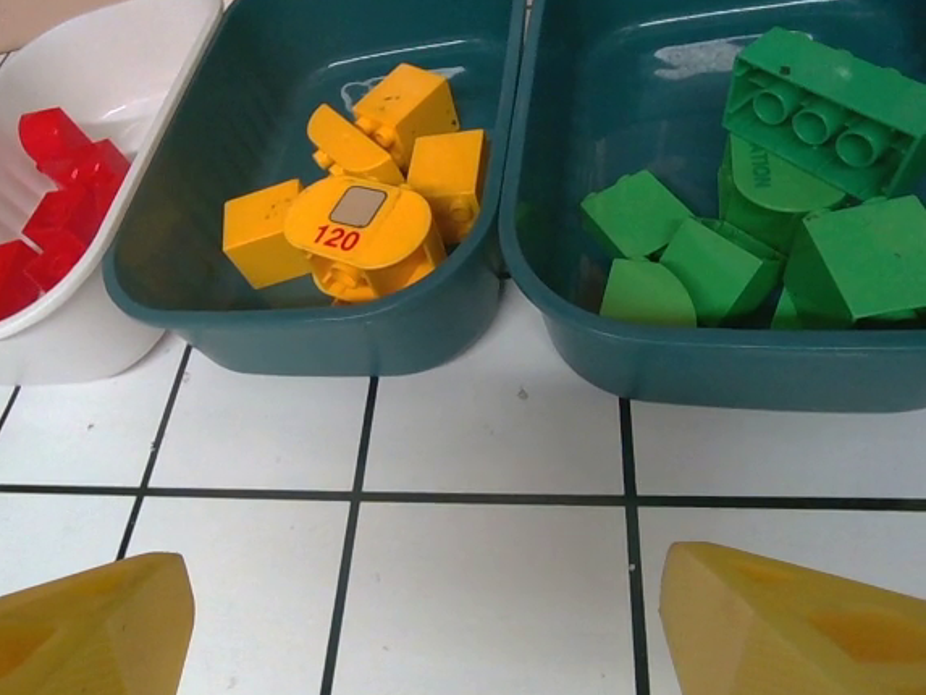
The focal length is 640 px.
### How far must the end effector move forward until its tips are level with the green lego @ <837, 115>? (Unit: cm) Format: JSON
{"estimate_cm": 14.3}

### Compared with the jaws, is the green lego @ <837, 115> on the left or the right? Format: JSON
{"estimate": "right"}

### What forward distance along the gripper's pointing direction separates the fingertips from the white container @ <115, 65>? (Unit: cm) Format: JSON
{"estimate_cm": 38.2}

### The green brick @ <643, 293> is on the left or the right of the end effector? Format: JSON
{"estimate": "right"}

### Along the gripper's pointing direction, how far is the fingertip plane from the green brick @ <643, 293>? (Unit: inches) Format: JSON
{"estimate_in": 5.2}

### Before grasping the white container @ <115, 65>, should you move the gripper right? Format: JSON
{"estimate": false}

